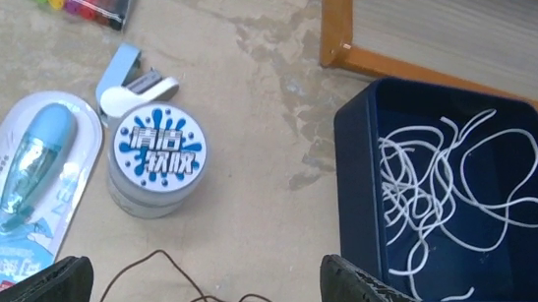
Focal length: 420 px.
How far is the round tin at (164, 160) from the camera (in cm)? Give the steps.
Physical span ≈ 6.0 cm
Endpoints: (109, 160), (206, 160)
Span in pixels = 206 - 109 = 97 px
Depth = focal length · physical span / span in pixels = 420 · 6.0 / 97 = 26.0 cm
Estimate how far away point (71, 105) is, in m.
0.326
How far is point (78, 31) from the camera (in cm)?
34.7
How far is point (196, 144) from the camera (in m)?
0.275
